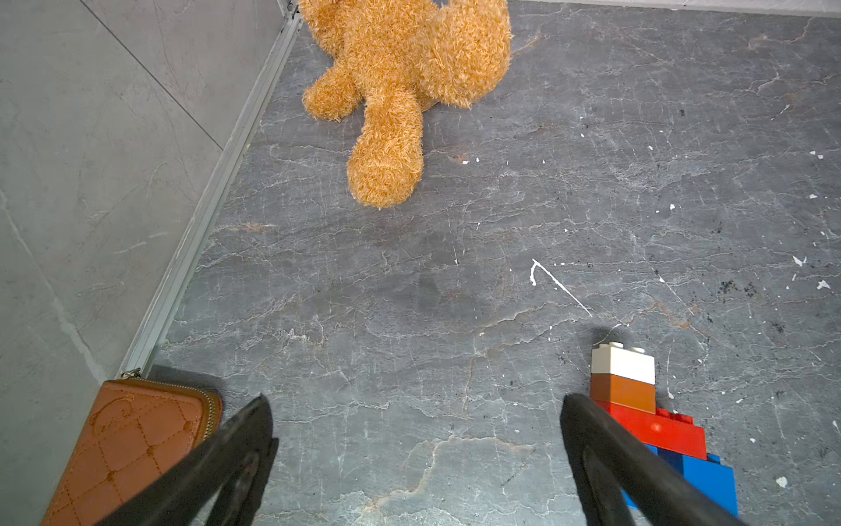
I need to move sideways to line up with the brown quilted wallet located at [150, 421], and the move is 21.5 cm to the left.
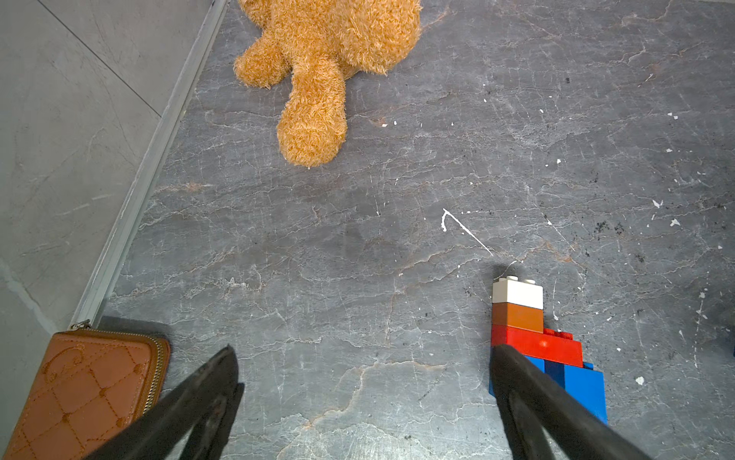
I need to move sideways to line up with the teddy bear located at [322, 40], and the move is 4.8 cm to the left.
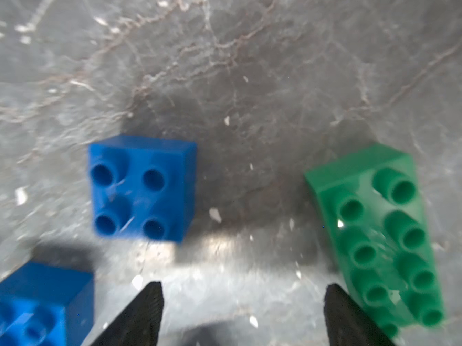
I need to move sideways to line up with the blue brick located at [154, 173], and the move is 3.1 cm to the left.
